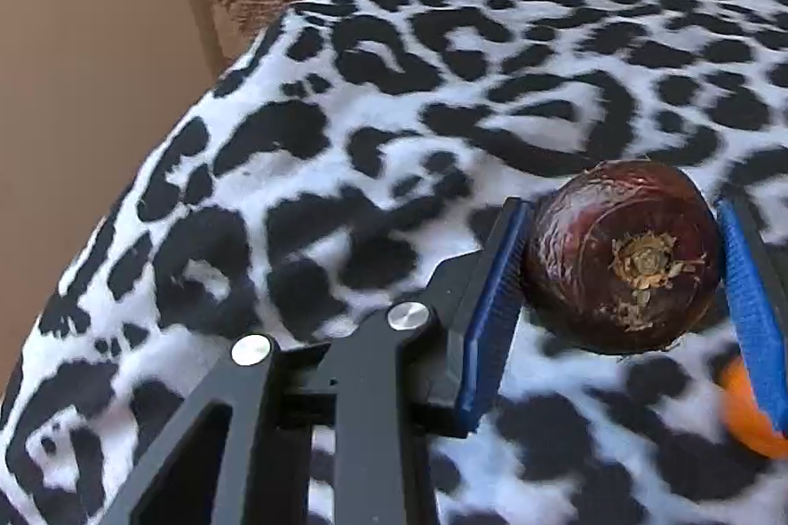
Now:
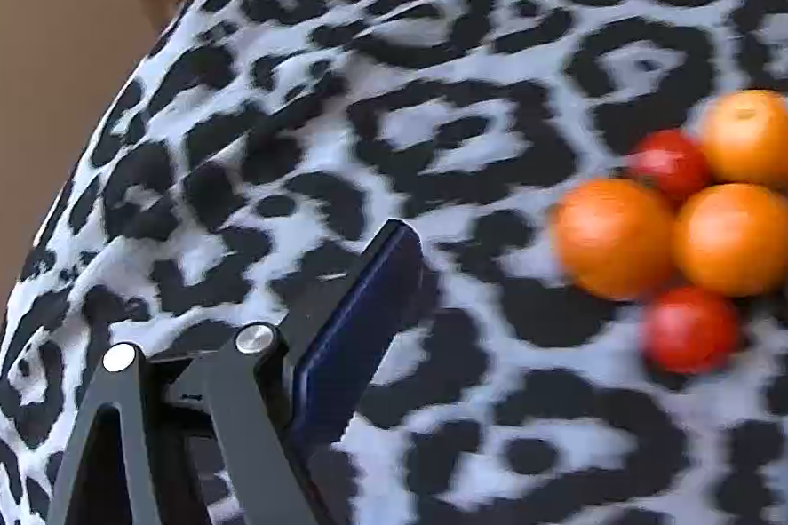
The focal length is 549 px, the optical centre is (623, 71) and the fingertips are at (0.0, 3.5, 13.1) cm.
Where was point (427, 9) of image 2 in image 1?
[561, 107]
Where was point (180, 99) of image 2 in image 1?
[258, 161]
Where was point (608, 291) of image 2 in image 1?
[778, 452]
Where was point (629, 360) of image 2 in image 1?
[785, 510]
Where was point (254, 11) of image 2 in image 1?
[351, 68]
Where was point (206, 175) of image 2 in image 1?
[296, 273]
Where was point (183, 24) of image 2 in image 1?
[264, 66]
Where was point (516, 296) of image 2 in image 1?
[672, 453]
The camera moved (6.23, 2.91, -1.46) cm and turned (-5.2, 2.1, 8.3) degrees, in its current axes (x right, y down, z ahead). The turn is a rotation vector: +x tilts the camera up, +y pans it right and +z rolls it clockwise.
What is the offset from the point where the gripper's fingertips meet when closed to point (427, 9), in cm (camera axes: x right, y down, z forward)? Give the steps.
Match in image 1: (561, 107)
Lens distortion: too large to triangulate
Estimated depth: about 26.0 cm
Right of the camera: about -9.8 cm
Down from the camera: about -3.1 cm
Offset = (right, down, depth) - fingertips = (-9.8, -3.1, 26.0) - (0.0, 3.5, 13.1) = (-9.8, -6.6, 12.9) cm
Would closing now pinch that exact spot? no
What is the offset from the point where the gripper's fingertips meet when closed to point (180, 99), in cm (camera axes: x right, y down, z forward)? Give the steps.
Match in image 1: (258, 161)
Lens distortion: too large to triangulate
Estimated depth: about 20.0 cm
Right of the camera: about -21.3 cm
Down from the camera: about 1.3 cm
Offset = (right, down, depth) - fingertips = (-21.3, 1.3, 20.0) - (0.0, 3.5, 13.1) = (-21.3, -2.2, 6.9) cm
Would closing now pinch that exact spot? no
